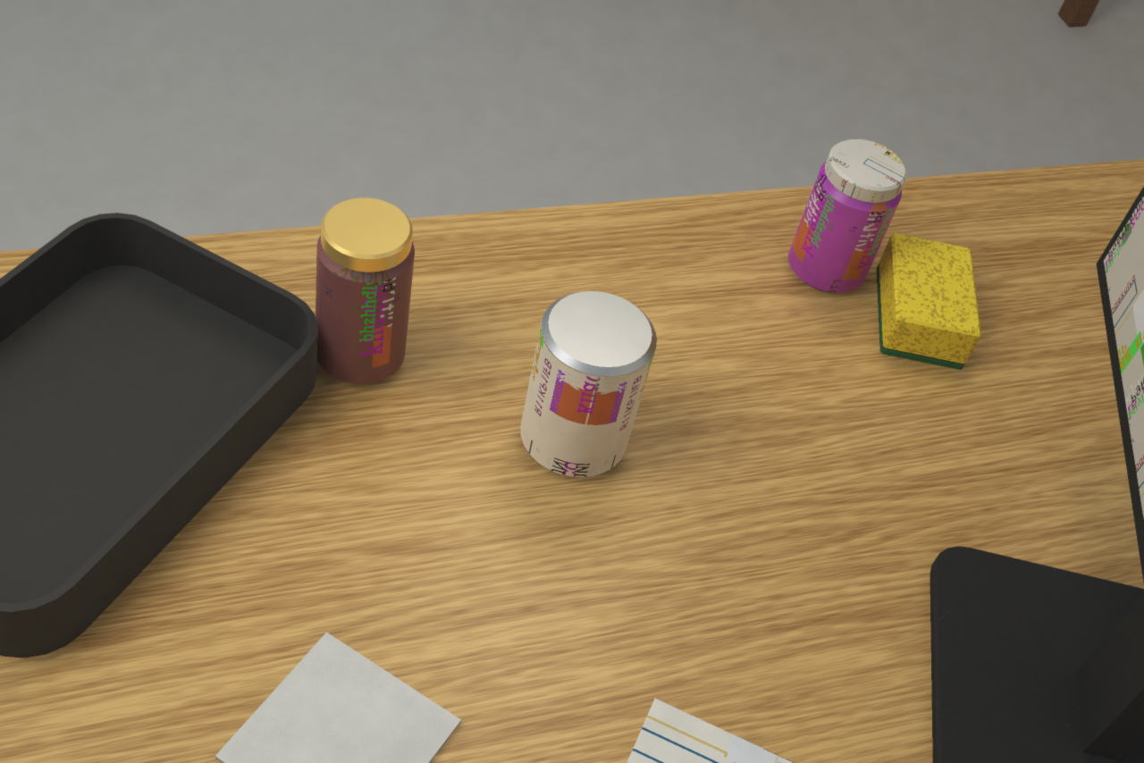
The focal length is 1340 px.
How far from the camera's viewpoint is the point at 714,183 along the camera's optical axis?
2.172 metres

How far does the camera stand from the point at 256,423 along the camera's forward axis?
84.9 cm

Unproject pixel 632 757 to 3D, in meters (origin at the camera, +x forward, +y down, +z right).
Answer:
(0.737, 0.207, 0.033)

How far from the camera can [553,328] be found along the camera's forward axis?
83.2 centimetres

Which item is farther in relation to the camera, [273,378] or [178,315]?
[178,315]

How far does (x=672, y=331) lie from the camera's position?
1.004 m

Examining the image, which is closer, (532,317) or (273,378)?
(273,378)

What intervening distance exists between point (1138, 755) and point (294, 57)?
1.795m

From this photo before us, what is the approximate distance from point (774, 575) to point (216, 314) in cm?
42.5

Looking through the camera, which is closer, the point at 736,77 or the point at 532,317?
the point at 532,317

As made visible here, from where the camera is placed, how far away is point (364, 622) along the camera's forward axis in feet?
2.619

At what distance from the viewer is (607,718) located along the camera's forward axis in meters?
0.781

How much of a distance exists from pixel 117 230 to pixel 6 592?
27.9 cm

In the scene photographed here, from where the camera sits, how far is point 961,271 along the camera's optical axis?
1.043 metres

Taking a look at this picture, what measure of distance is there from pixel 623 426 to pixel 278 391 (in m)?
0.223

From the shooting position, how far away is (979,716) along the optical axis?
2.657 ft

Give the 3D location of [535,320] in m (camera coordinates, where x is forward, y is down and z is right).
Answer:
(0.990, -0.045, -0.027)
